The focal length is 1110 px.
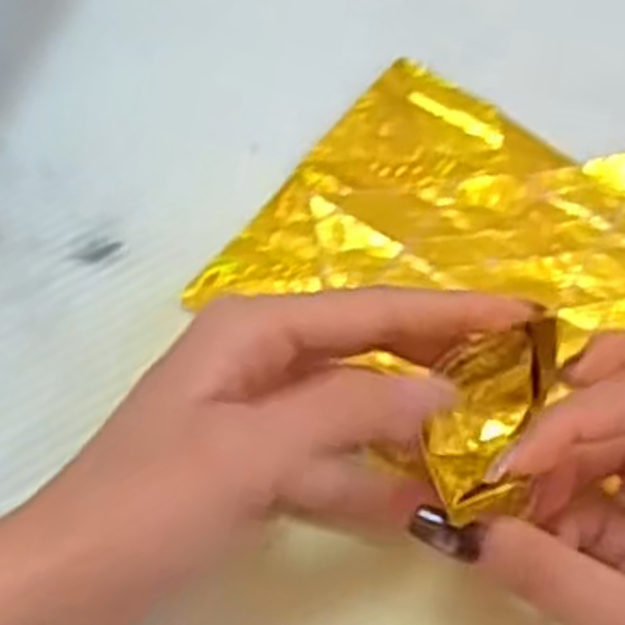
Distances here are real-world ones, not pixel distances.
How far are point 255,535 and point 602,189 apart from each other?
0.176 meters

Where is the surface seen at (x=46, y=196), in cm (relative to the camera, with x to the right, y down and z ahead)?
(-9.3, -4.1, 39.0)

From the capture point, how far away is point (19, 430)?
35.3cm

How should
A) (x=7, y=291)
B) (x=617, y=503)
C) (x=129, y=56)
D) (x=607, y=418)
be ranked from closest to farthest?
(x=607, y=418) < (x=617, y=503) < (x=7, y=291) < (x=129, y=56)

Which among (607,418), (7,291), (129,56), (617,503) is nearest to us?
(607,418)

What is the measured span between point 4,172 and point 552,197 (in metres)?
0.197

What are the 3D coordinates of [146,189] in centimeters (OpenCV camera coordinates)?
(-5.9, -4.4, 39.8)

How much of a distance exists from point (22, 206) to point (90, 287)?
41 mm

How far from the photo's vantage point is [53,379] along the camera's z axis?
36.2 centimetres

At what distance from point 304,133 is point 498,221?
0.270ft

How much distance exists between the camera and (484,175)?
1.324 ft

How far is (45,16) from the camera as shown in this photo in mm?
427

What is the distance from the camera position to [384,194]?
39.6 centimetres

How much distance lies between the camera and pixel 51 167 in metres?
0.397

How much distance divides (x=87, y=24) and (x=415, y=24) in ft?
0.432

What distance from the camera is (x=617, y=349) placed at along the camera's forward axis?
0.319 meters

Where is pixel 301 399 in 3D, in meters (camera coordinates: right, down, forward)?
(-0.003, 0.021, 0.273)

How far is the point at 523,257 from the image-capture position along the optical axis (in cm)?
38.4

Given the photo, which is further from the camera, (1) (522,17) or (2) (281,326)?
(1) (522,17)

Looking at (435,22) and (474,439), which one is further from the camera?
(435,22)

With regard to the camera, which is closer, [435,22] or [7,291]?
[7,291]

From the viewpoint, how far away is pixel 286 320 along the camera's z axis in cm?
29.3

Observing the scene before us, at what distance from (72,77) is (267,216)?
9.7 cm
